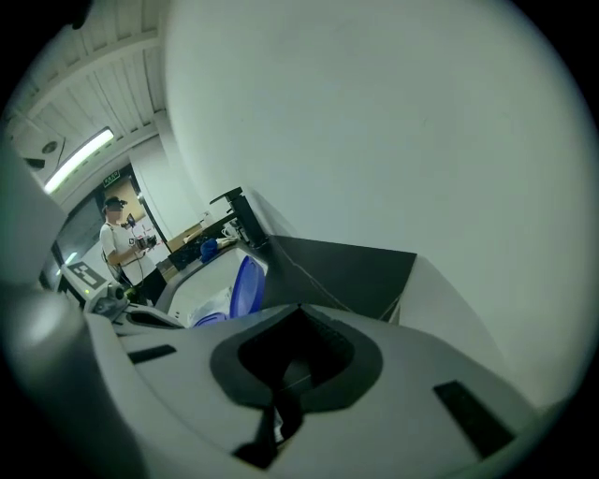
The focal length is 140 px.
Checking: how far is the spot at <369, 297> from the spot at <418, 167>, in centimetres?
About 13.5 cm.

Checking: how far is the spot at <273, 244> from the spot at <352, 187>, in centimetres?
About 26.6 cm.

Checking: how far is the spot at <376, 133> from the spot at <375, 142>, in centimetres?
About 0.9 cm.

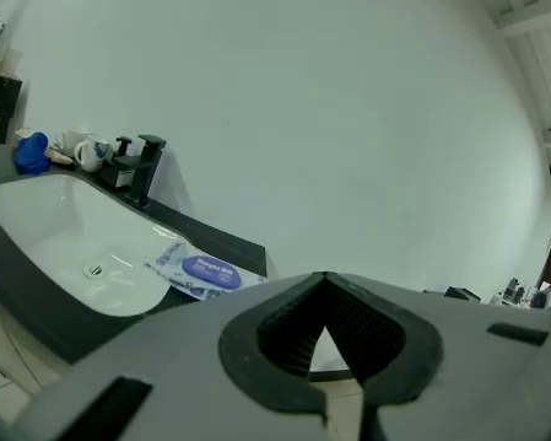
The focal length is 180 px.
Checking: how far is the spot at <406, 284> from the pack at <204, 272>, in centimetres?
About 86.0 cm.

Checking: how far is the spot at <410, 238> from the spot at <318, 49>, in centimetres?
About 78.9 cm.

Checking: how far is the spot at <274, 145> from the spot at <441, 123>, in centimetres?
About 66.4 cm.

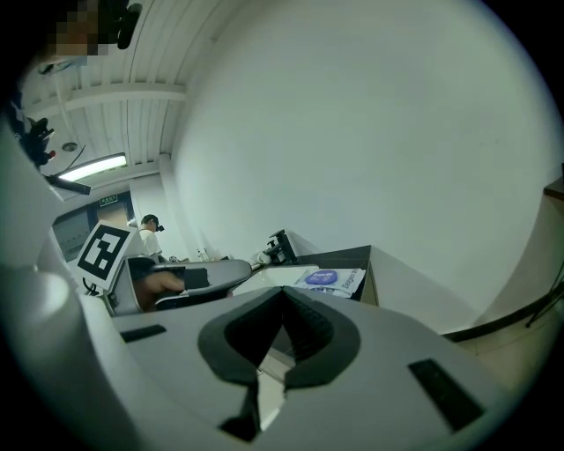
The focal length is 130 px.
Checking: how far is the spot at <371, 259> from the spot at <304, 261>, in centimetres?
About 31.2 cm.

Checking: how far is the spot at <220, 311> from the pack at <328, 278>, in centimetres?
About 36.1 cm.

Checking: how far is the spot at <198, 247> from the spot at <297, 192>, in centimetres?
About 204.6 cm.

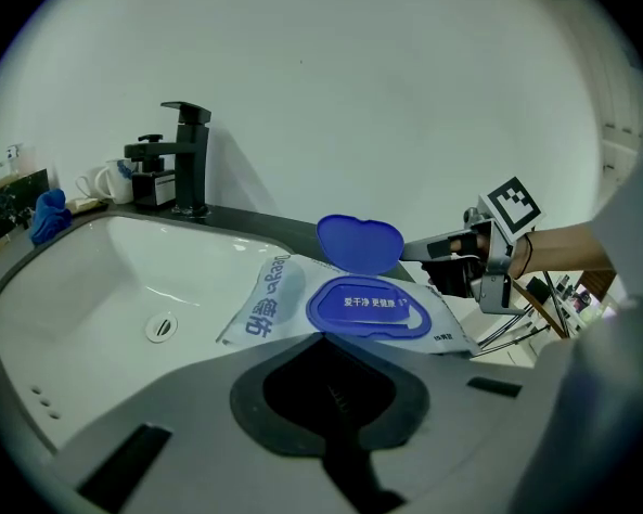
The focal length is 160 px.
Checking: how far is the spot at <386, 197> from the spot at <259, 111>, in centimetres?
About 29.5 cm.

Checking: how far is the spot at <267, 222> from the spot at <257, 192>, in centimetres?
About 6.9 cm.

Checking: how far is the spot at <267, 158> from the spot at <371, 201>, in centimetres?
About 22.1 cm.

